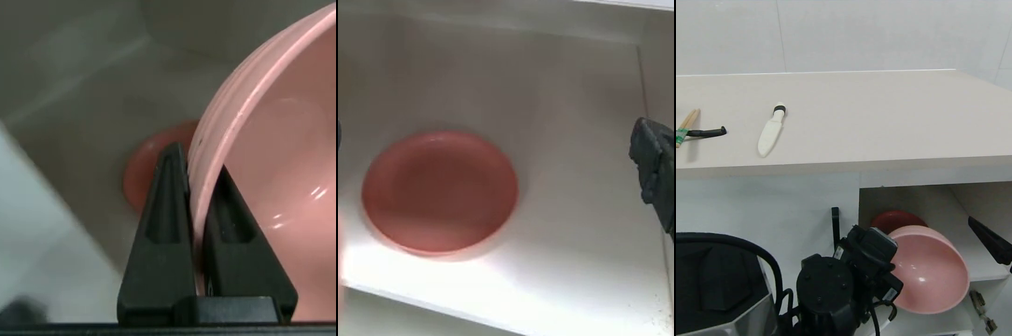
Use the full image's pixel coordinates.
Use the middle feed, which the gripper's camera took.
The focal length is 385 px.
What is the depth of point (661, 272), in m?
0.340
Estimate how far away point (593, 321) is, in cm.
31.7
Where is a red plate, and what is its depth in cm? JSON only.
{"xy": [439, 191], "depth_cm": 39.9}
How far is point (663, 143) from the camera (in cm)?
10.8
